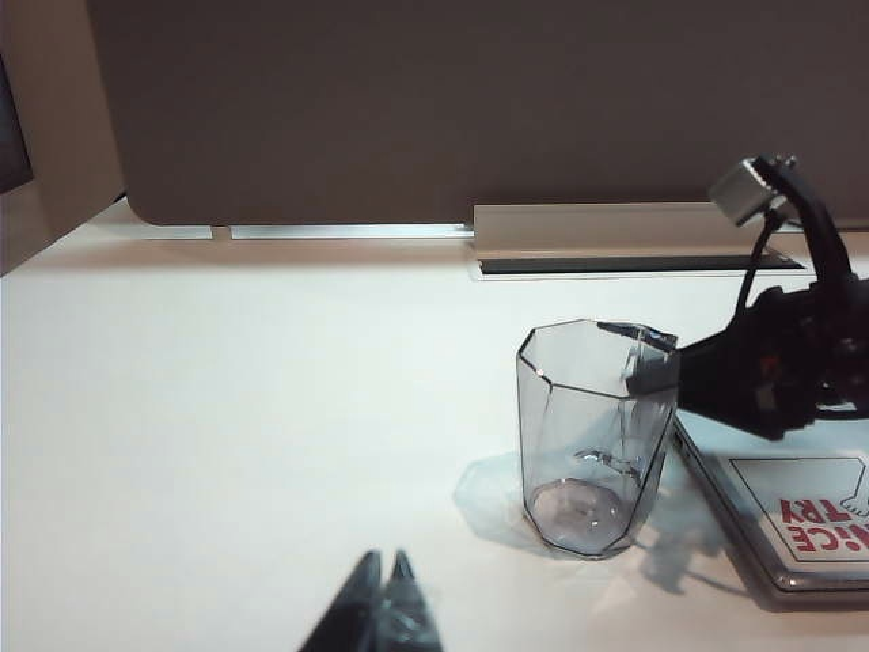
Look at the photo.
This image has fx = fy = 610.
Q: how far left or right do the fingers have to go to be in line with the cup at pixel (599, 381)
Measure in metres. Roughly is fine.
A: right 0.09 metres
Q: Could you estimate how far the cup is from the camera? Measure in metres. Roughly is fine.
A: 0.33 metres
